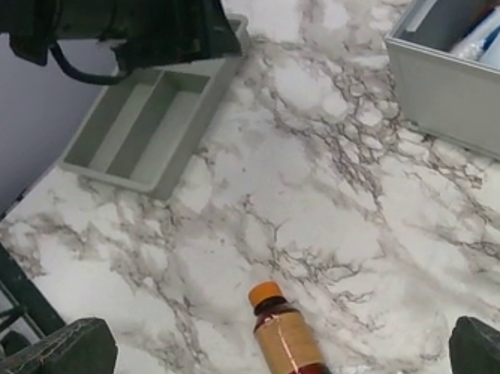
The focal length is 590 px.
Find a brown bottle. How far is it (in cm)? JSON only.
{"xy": [294, 358], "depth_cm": 46.0}
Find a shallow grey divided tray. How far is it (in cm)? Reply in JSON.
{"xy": [141, 132], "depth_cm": 65.8}
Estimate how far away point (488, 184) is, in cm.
51.8
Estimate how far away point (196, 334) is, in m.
0.55
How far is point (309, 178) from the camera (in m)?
0.58
